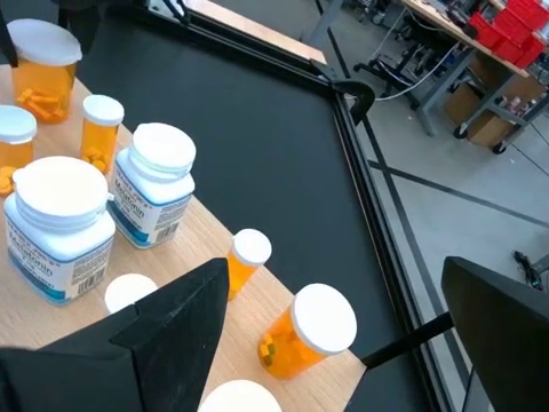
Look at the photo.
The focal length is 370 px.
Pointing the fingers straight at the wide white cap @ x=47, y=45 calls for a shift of 19.2 cm to the left and 7.2 cm up.
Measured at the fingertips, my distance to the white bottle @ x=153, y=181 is 16.5 cm.
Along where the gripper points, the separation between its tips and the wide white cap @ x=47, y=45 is 19.0 cm.
